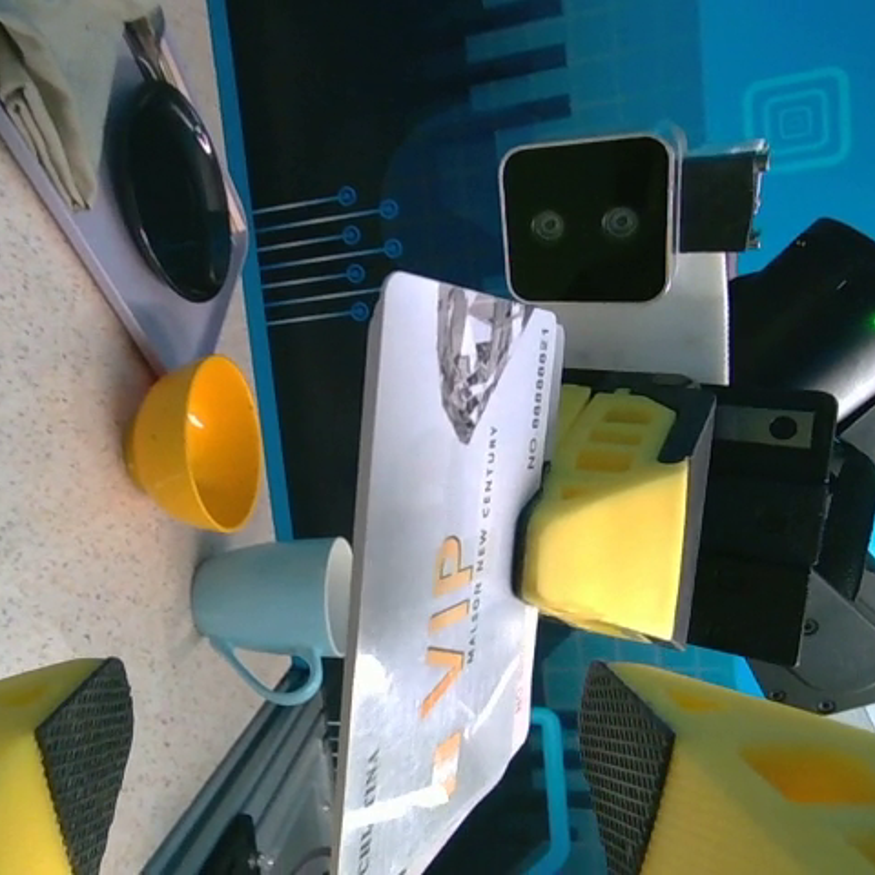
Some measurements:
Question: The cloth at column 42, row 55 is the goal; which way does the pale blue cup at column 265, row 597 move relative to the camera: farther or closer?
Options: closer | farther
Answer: closer

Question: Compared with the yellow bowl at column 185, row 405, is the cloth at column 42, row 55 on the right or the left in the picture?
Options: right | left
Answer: left

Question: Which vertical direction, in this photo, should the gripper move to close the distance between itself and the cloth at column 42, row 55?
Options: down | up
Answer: up

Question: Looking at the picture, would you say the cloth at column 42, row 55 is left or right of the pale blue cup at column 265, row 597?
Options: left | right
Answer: left

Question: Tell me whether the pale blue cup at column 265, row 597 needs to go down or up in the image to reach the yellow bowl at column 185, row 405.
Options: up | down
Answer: up

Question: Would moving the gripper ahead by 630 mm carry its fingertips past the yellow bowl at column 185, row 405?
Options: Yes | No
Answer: Yes

